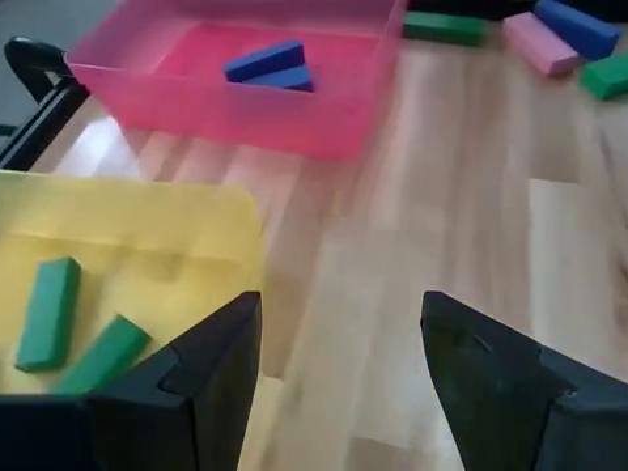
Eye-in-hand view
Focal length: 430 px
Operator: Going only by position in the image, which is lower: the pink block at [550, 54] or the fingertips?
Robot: the fingertips
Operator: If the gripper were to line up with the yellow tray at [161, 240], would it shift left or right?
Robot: left
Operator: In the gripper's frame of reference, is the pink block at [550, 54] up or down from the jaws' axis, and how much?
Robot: up: 3.2 inches
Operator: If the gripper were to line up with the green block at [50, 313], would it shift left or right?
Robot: left
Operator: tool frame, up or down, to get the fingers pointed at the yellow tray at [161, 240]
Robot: down
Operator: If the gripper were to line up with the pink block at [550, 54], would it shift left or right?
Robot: right
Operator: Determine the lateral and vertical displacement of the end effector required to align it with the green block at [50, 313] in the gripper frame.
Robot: left: 6.8 inches, then down: 3.1 inches
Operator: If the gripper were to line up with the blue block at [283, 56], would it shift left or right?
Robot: left
